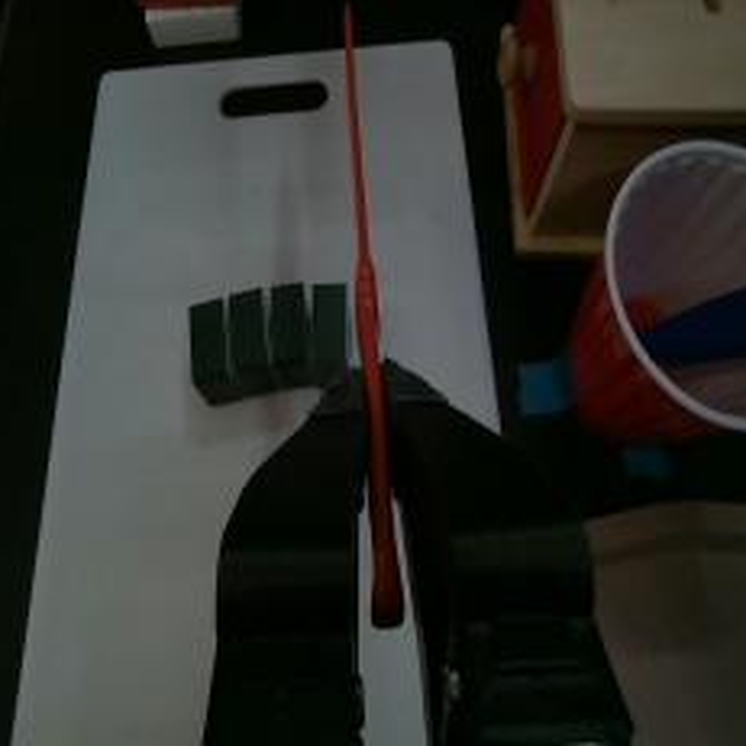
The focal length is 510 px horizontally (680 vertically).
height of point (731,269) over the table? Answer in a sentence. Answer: Measured up from the table, point (731,269) is at 7.1 cm.
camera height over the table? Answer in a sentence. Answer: The camera is 29.5 cm above the table.
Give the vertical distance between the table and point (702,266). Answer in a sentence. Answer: Point (702,266) is 6.2 cm above the table.
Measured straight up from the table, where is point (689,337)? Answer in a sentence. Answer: Measured up from the table, point (689,337) is at 6.8 cm.
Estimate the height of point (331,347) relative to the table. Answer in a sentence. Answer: Measured up from the table, point (331,347) is at 3.8 cm.
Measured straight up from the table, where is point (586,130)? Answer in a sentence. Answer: Measured up from the table, point (586,130) is at 8.9 cm.
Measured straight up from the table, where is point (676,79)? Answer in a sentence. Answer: Relative to the table, the height of point (676,79) is 10.7 cm.
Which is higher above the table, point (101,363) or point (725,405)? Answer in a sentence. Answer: Of point (101,363) and point (725,405), point (725,405) is higher.
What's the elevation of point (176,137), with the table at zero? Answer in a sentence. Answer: Relative to the table, the height of point (176,137) is 0.0 cm.
